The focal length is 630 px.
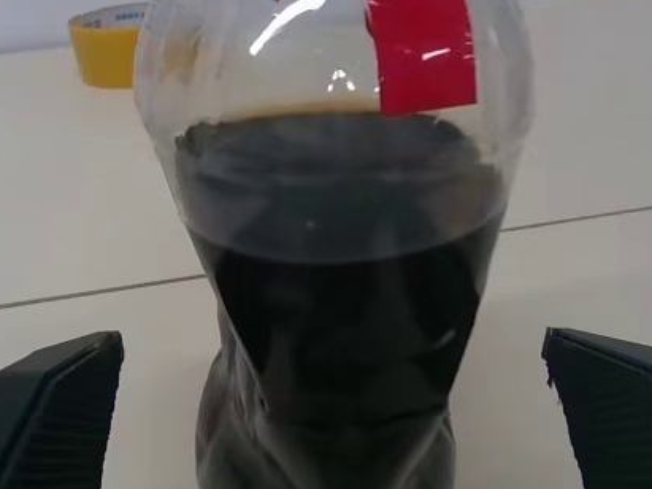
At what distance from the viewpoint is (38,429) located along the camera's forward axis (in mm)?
66

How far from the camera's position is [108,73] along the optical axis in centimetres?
41.7

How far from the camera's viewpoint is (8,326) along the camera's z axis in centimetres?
20.5

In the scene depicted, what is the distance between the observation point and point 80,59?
42.8 cm

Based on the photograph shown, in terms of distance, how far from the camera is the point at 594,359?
0.090 metres

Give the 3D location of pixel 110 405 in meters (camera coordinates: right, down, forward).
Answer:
(-0.033, 0.025, 0.092)

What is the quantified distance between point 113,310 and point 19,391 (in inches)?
5.64

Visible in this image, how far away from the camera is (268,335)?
0.279 ft

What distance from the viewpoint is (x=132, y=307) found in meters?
0.209

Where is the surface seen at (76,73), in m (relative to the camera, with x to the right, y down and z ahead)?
(-0.184, -0.126, 0.460)

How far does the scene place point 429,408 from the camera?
0.096 meters

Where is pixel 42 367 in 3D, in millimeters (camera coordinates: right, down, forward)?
(-36, 16, 76)

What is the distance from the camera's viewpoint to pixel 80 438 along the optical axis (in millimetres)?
77
